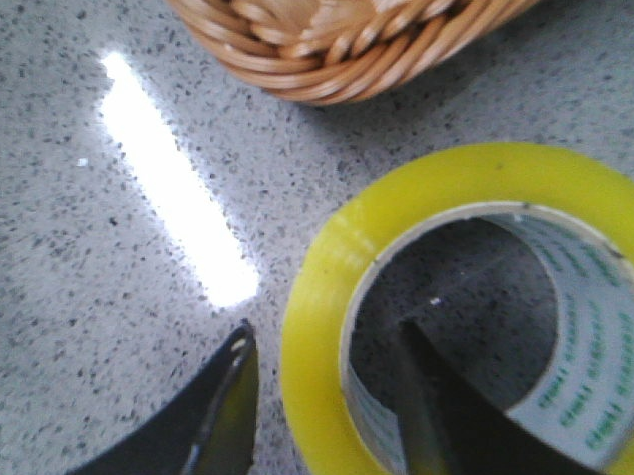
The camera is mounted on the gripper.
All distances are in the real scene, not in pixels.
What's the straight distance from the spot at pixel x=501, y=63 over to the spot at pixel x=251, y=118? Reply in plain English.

Around 87 mm, point to point.

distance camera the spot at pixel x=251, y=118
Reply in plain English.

I'd estimate 168 mm.

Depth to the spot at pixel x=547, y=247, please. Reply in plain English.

Somewhere near 156 mm.

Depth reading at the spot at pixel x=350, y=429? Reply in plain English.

About 125 mm.

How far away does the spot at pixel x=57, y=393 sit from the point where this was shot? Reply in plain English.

173 mm or so.

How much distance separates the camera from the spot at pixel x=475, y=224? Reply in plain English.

Close to 170 mm.

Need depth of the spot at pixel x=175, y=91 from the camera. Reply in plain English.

The camera is 168 mm from the spot at pixel x=175, y=91.

